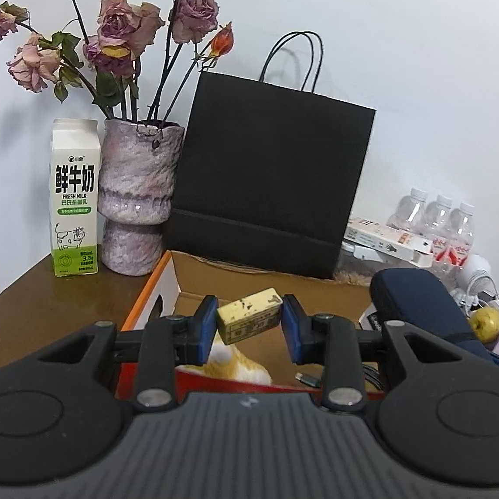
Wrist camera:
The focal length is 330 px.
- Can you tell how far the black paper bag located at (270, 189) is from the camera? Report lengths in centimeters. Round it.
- 45 centimeters
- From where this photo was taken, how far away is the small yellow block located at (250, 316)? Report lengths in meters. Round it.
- 0.14 meters
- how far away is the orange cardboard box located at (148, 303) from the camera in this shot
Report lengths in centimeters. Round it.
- 34 centimeters
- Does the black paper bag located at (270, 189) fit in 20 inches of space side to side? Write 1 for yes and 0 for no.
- 1
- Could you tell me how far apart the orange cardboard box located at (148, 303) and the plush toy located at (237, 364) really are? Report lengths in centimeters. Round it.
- 13 centimeters
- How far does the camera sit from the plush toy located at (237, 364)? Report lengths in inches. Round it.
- 11 inches
